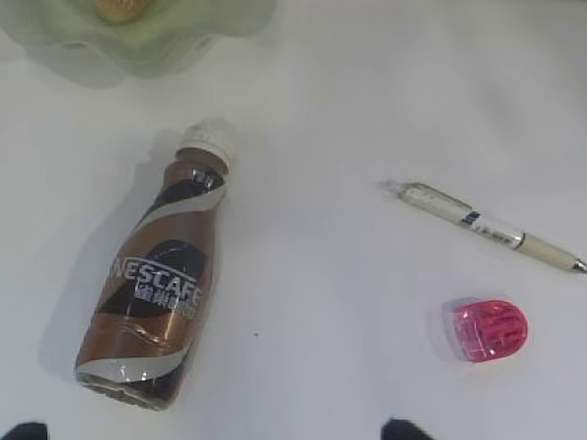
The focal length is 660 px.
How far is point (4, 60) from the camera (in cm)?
42.2
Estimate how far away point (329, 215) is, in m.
0.434
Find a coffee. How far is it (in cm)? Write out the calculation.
Position in the image: (154, 280)
Endpoints: (122, 245), (213, 279)
Apparent span = sqrt((213 - 122)^2 + (279 - 245)^2) = 97 px
Real span: about 5.4 cm
Depth = focal length * real span / apparent span = 660 * 5.4 / 97 = 36.7 cm
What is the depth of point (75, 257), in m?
0.405
